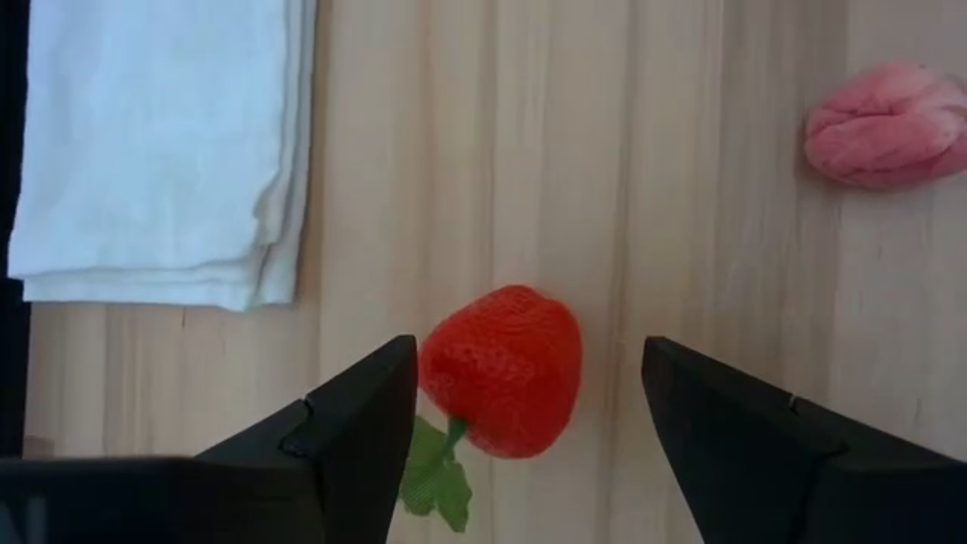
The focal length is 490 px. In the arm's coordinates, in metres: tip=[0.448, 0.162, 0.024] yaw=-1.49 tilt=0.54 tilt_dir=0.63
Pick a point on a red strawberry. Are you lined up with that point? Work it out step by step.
Red strawberry: at (506, 363)
Where the gripper would land: (536, 360)
Error right in the picture: about -0.006 m
Error up in the picture: about -0.001 m
Picture right, in the arm's axes = (cos(yaw), sin(yaw)) = (cos(-1.49), sin(-1.49)) = (0.081, -0.997)
Picture up, in the arm's axes = (-sin(yaw), cos(yaw)) = (0.997, 0.081)
Move = error right * picture right + error up * picture up = -0.006 * (0.081, -0.997) + (-0.001) * (0.997, 0.081) = (-0.001, 0.006) m
Target = tip + move = (0.448, 0.162) + (-0.001, 0.006) = (0.447, 0.168) m
Distance to move = sqrt((-0.001)^2 + 0.006^2) = 0.006 m
Lined up (within 0.02 m)? 0.006 < 0.02, so yes
